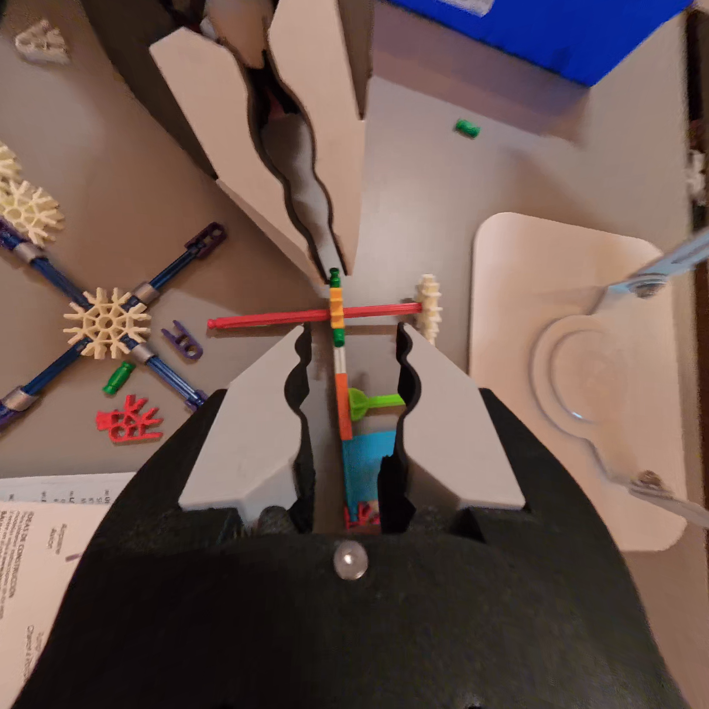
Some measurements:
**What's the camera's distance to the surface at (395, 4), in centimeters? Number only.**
22.1

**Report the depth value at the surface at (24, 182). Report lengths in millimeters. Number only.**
159

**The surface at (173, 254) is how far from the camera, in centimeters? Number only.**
17.5

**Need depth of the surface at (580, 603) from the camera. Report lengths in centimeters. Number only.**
4.8

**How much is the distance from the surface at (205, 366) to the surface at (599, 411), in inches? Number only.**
10.0

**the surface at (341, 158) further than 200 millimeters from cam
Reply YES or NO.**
NO

